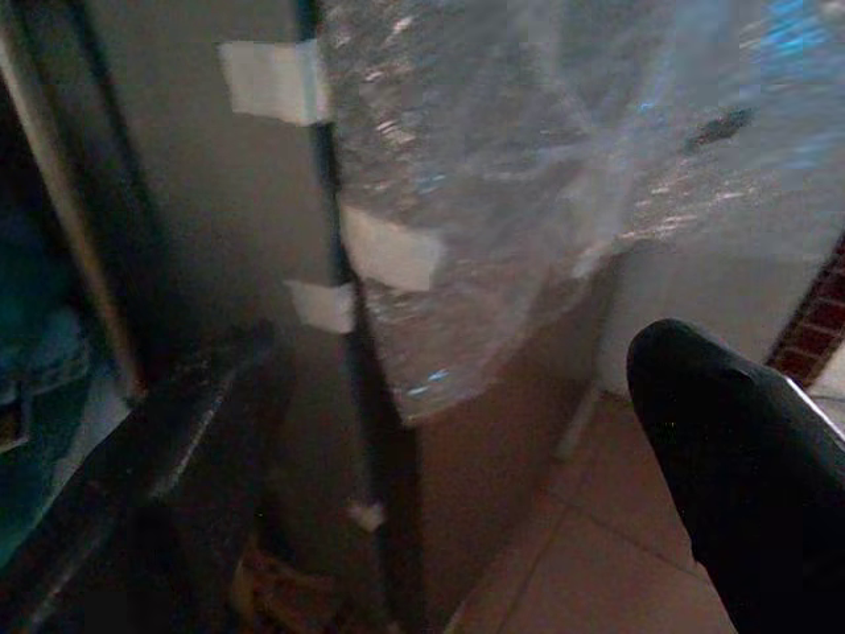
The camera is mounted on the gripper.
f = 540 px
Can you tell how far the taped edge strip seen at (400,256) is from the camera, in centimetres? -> 27.2 centimetres.
